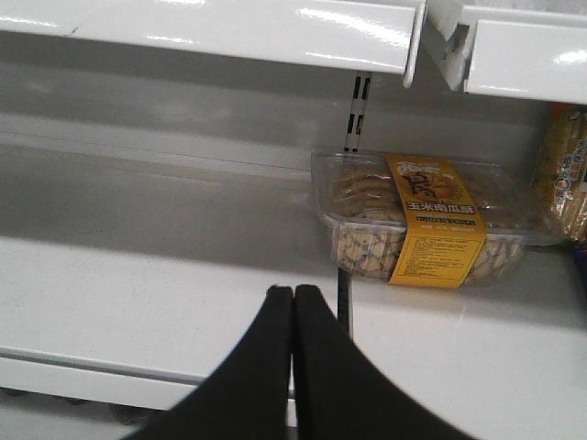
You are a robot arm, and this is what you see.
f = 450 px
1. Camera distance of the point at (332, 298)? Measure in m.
Looks like 0.462 m.
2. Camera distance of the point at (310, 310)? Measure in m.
Looks like 0.100 m.
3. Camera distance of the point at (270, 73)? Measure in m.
Looks like 0.579 m.
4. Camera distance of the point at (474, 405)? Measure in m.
Looks like 0.378 m.
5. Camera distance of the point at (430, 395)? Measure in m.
Looks like 0.384 m.
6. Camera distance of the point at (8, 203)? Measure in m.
Looks like 0.555 m.
